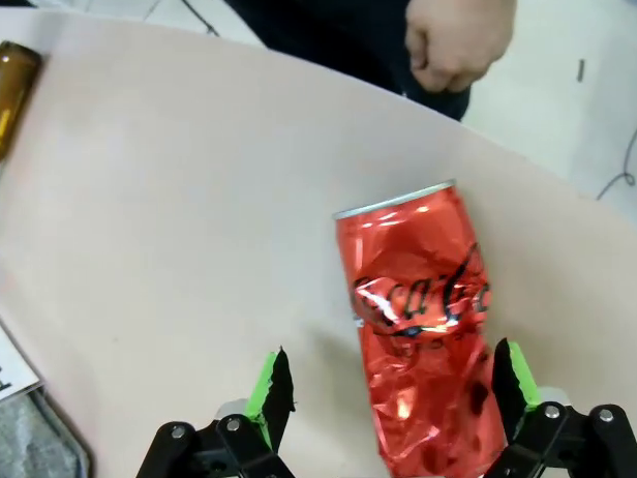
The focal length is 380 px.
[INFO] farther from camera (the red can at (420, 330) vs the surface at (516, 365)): red can at (420, 330)
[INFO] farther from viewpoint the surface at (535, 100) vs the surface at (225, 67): surface at (535, 100)
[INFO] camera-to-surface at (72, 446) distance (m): 0.22
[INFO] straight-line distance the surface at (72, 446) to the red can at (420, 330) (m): 0.28
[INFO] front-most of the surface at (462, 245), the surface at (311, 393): surface at (462, 245)
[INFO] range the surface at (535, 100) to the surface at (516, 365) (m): 1.10
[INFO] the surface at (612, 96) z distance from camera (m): 0.86
